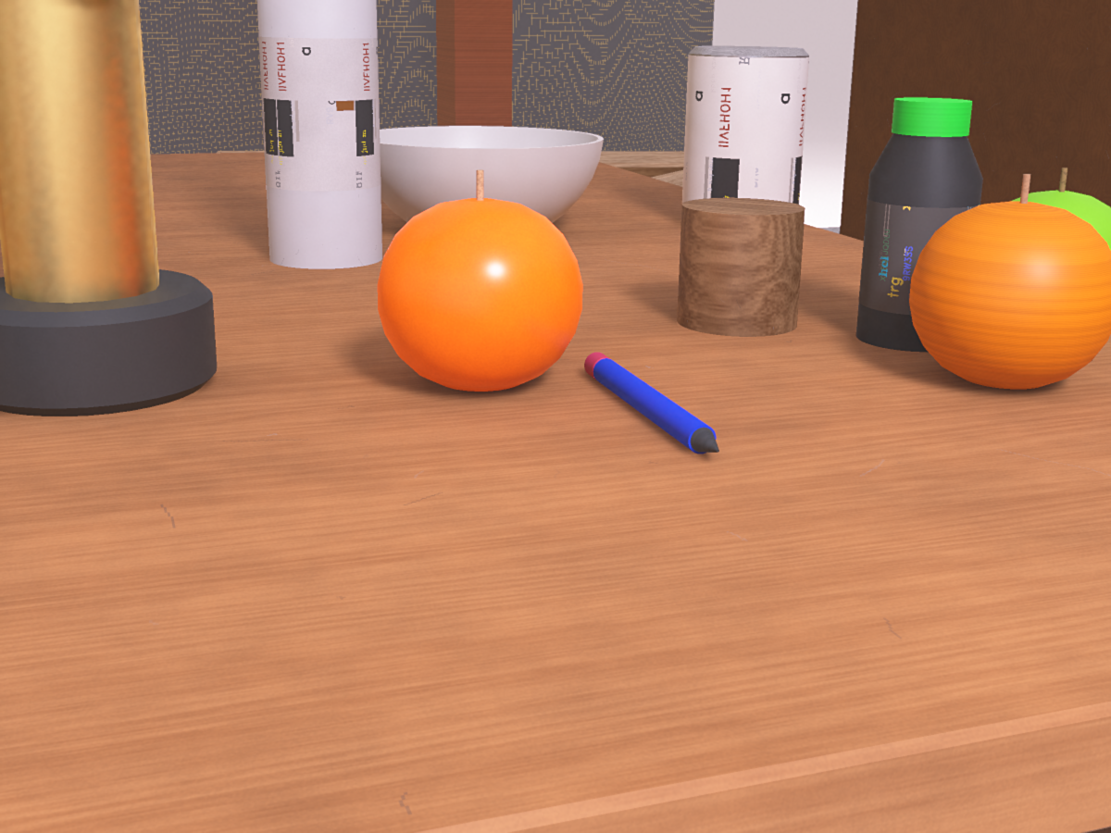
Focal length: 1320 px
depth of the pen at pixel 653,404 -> 0.429 metres
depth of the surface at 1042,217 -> 0.454 metres
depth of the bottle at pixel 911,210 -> 0.518 metres
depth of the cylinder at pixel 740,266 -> 0.544 metres
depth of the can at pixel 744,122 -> 0.790 metres
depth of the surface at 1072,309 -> 0.445 metres
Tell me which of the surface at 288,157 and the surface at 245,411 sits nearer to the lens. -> The surface at 245,411
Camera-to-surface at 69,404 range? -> 0.427 metres
